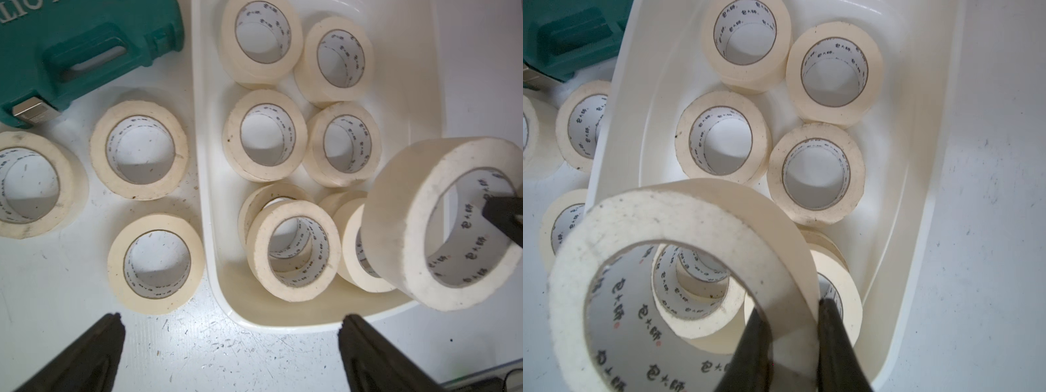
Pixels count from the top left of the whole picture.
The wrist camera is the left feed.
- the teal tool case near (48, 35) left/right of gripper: left
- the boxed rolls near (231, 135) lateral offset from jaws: left by 0.1cm
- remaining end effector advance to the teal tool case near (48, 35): 23.1cm
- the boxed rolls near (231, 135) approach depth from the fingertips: 23.7cm
